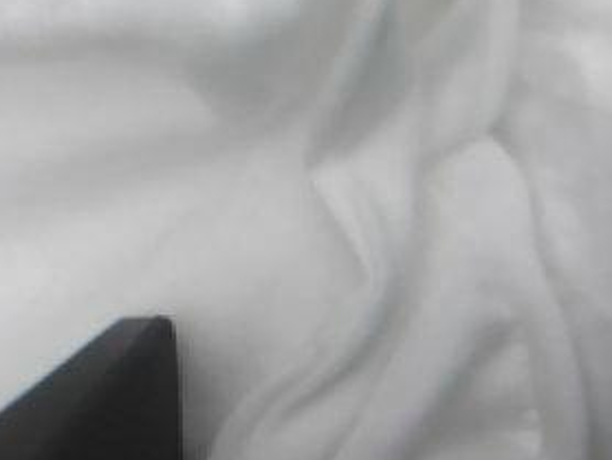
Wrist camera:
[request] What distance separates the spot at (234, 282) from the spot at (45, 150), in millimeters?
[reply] Approximately 29 millimeters.
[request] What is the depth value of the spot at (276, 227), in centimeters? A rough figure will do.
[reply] Approximately 13 centimeters.
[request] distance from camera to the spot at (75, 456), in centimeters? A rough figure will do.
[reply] Approximately 10 centimeters.
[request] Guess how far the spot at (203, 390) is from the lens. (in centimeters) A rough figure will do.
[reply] Approximately 13 centimeters.
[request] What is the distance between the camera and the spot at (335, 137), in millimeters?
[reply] Approximately 124 millimeters.
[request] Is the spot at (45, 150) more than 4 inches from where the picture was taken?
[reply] Yes.
